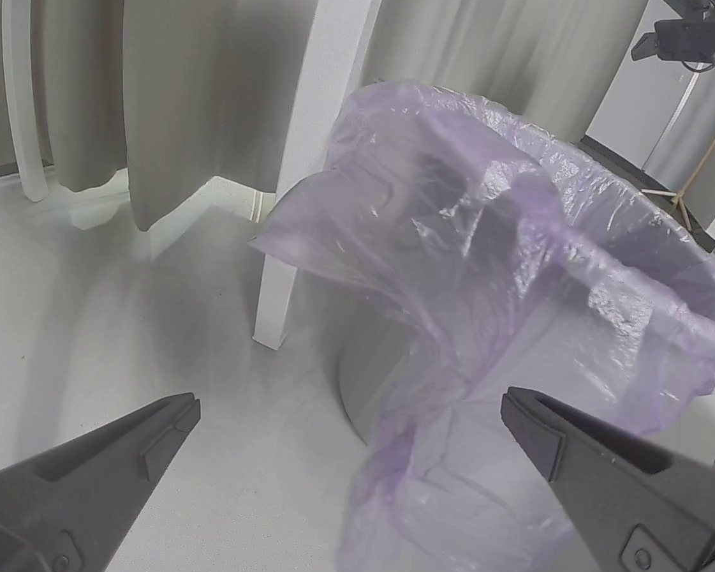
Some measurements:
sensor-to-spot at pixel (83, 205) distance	337 mm.
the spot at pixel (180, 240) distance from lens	358 mm.
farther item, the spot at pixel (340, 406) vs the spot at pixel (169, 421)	The spot at pixel (340, 406).
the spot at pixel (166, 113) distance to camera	260 mm.
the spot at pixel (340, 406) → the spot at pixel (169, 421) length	227 mm.
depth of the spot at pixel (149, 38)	190 mm.
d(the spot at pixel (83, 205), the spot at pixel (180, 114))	198 mm.
